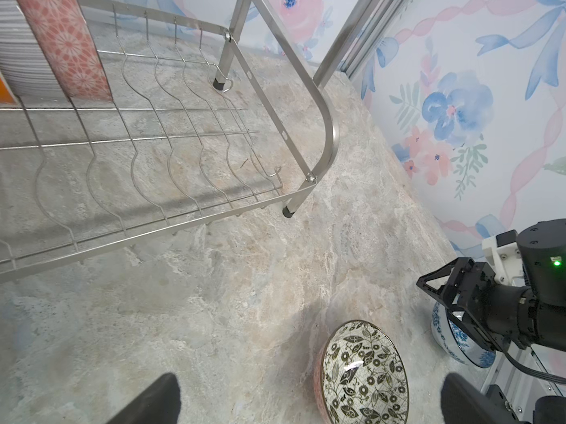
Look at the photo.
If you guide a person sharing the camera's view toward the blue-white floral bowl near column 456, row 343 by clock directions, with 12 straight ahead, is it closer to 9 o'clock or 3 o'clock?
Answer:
3 o'clock
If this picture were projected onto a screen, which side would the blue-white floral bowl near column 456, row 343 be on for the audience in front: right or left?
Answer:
Right
